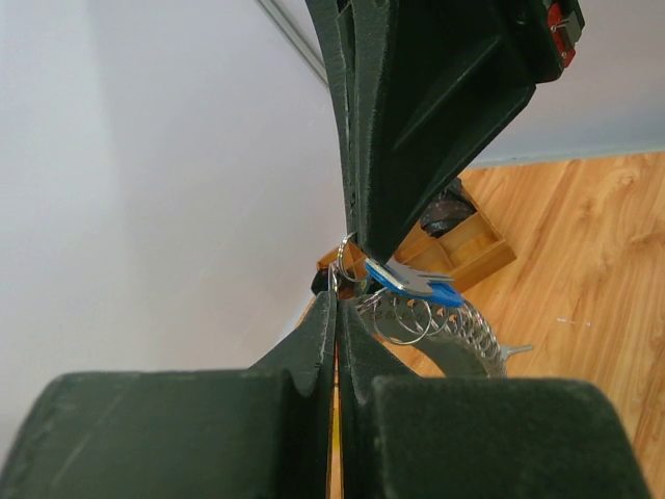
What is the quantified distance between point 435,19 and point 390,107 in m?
0.031

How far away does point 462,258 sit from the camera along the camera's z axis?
69.3 centimetres

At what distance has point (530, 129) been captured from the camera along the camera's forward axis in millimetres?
747

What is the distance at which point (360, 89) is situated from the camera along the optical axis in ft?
0.403

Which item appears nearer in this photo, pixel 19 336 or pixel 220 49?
pixel 19 336

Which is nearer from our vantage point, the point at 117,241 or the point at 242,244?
the point at 117,241

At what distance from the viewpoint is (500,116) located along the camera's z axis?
5.48 inches

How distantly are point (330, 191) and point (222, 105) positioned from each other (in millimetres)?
302

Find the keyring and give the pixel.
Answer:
(456, 327)

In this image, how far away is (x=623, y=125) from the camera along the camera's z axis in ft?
2.103

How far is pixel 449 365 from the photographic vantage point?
0.168 m

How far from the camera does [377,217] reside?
0.134 meters

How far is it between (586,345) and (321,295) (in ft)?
1.556

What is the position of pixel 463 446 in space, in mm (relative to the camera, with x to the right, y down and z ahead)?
(10, 15, 31)

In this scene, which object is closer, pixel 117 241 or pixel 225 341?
pixel 117 241

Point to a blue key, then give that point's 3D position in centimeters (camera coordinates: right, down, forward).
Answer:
(415, 281), at (2.9, 1.1, 15.6)

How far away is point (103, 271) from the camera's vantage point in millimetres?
687

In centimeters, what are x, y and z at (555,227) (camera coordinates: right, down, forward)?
(33.2, -4.0, 61.8)

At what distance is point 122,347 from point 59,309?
12.0 centimetres
